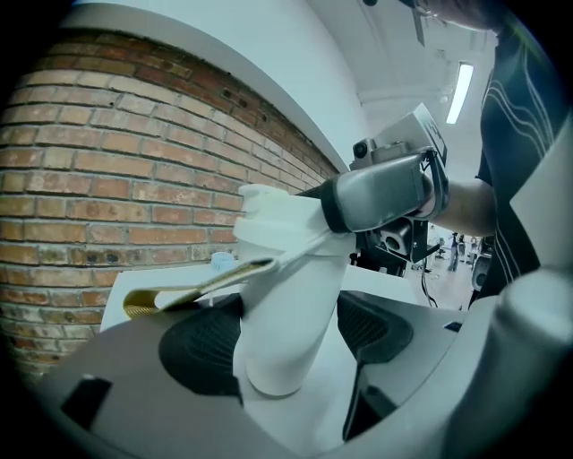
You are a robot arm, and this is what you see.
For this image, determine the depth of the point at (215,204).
Approximately 16.4 inches.
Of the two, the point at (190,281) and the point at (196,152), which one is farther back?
Probably the point at (196,152).
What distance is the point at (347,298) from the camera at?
Approximately 2.9 inches.
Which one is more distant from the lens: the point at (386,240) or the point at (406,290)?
The point at (406,290) is further away.
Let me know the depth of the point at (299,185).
Maybe 30.0 inches.
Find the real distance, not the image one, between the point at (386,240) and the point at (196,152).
Around 19.8 inches.
